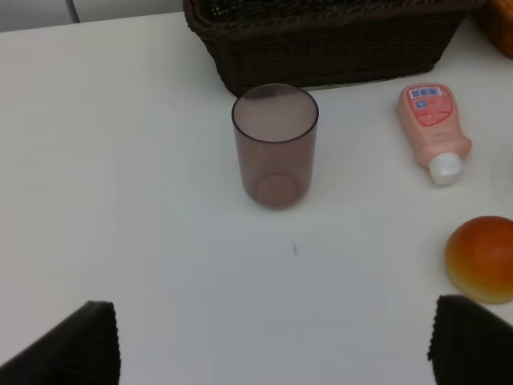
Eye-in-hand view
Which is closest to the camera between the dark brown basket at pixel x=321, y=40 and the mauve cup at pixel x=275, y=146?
Pretty sure it's the mauve cup.
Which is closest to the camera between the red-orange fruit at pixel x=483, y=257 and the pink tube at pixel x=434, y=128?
Pretty sure it's the red-orange fruit.
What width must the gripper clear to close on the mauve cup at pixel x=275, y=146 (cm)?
Just about 6.2 cm.
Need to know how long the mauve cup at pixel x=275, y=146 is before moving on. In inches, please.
Around 4.2 in, longest side.
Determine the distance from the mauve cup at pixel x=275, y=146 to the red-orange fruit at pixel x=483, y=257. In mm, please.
About 169 mm.
